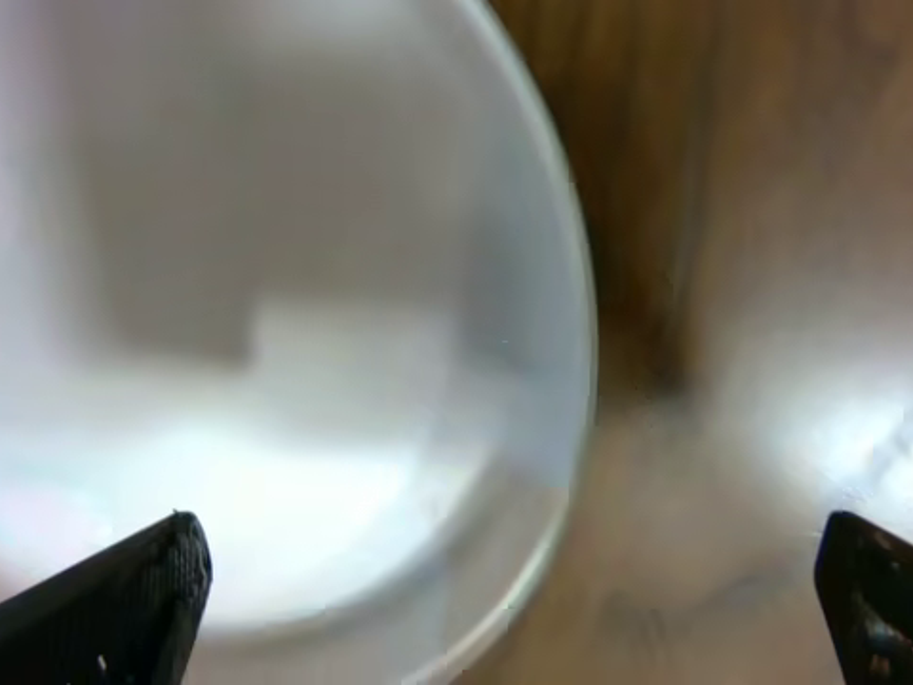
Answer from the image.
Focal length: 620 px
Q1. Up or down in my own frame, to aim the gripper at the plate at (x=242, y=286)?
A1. Up.

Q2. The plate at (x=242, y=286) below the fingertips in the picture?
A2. No.

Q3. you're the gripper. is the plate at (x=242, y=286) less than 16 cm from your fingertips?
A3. Yes.

